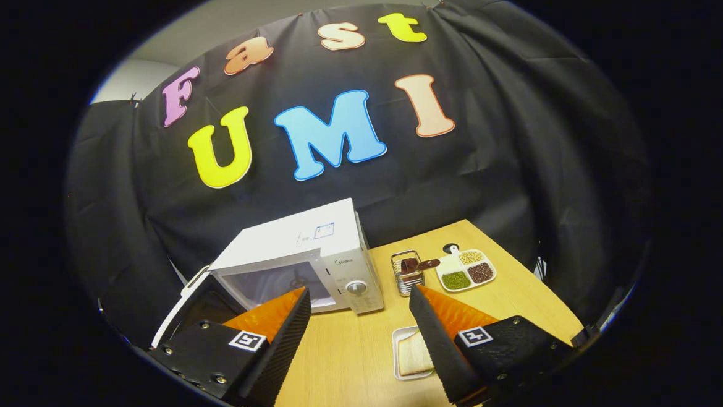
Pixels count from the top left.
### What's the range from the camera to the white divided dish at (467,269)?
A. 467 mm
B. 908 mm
A.

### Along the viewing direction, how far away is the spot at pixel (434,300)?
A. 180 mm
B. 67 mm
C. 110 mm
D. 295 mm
C.

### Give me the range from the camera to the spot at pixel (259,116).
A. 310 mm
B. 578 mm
B.

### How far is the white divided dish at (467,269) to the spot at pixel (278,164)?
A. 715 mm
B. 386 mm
A.

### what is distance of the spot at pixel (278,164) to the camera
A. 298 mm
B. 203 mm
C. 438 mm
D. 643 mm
D.

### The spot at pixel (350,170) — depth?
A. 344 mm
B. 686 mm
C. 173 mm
B.

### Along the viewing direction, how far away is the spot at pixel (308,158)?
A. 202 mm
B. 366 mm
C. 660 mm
C.

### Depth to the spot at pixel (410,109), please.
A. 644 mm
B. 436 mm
A.

